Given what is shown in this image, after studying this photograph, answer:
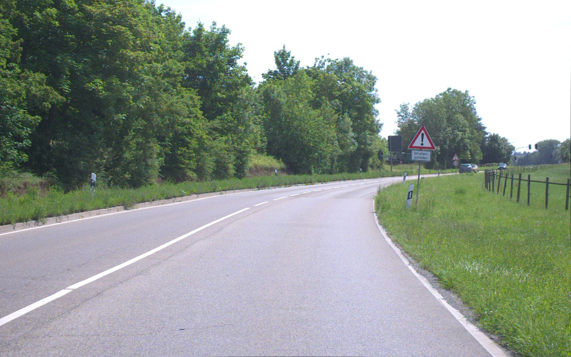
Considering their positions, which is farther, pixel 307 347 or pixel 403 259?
pixel 403 259

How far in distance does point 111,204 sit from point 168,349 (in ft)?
72.0

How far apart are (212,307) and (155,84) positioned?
38790 mm

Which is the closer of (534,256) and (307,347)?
(307,347)

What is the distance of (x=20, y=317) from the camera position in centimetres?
954

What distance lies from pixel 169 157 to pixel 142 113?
212 inches

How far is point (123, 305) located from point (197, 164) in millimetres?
52340

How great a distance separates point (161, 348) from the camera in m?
8.14

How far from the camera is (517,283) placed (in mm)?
11590

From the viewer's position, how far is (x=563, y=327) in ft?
26.3

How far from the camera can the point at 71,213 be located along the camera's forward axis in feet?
83.4

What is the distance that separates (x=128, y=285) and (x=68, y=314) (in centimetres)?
223

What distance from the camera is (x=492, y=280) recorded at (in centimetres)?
1145

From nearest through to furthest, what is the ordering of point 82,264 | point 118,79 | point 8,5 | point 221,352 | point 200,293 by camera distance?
point 221,352 → point 200,293 → point 82,264 → point 8,5 → point 118,79

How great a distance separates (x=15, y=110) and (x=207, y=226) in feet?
51.6

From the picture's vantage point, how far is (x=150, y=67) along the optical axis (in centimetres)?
4611

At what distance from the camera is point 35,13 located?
131 feet

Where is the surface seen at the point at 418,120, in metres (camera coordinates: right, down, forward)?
(4.10, -1.64, 30.89)

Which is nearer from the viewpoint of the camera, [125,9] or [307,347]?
[307,347]

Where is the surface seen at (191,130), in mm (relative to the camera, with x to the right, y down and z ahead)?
(-5282, -2528, 58462)

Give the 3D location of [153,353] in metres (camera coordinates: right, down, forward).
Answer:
(-0.99, 1.36, 7.80)

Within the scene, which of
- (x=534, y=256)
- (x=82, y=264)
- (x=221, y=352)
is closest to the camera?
(x=221, y=352)

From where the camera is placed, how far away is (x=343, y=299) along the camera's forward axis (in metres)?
11.2
